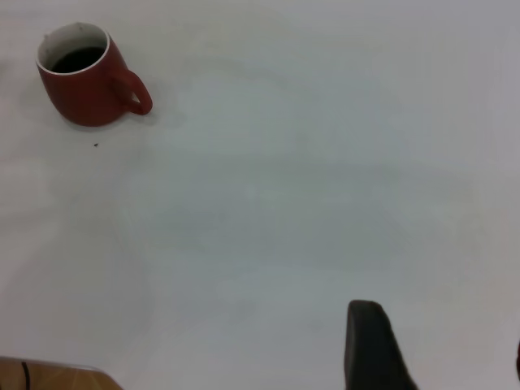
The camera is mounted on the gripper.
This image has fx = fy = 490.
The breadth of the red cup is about 3 in.
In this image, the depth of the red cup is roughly 19 in.
